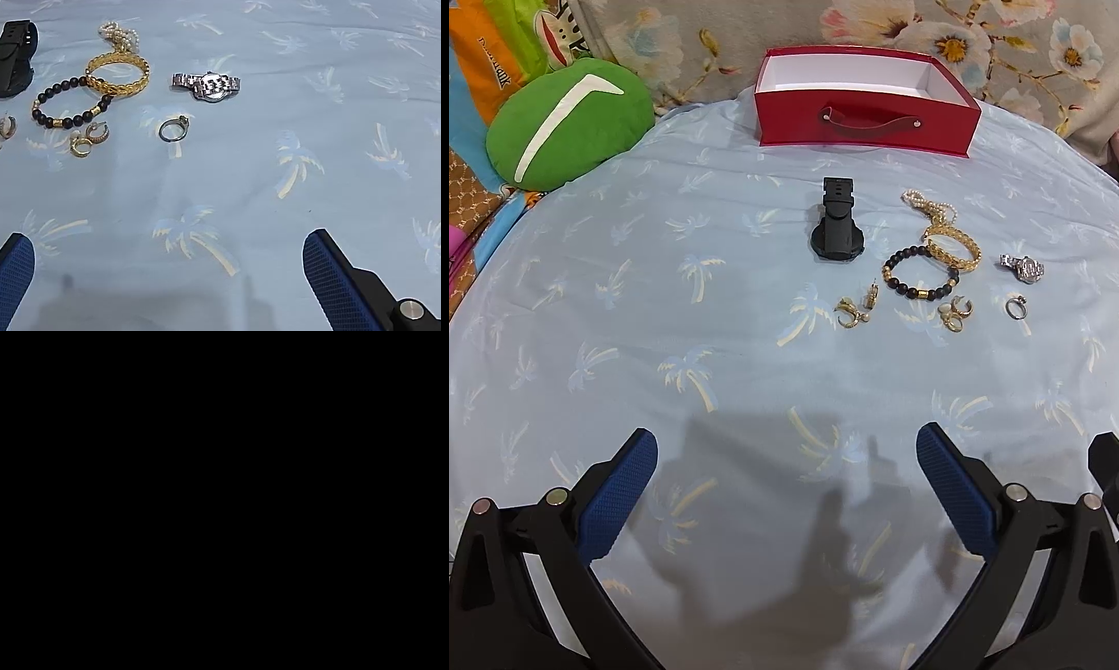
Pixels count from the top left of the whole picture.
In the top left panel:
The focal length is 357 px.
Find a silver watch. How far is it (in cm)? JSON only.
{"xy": [206, 86], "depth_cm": 29.0}
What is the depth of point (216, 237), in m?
0.208
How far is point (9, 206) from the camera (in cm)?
22.2
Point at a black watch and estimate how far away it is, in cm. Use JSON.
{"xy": [13, 59], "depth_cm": 29.7}
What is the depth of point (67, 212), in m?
0.220
